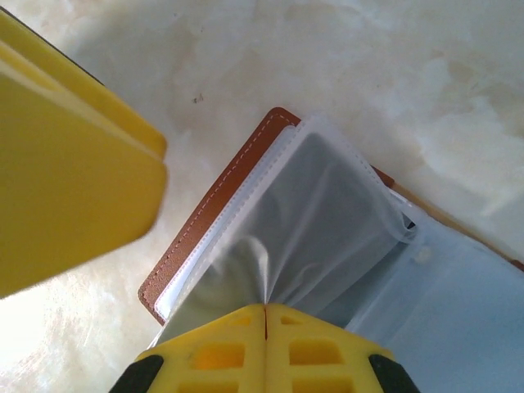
How far is the brown wallet at (279, 118) from where the fingertips are?
Options: 13.1 cm | 8.6 cm
-> 8.6 cm
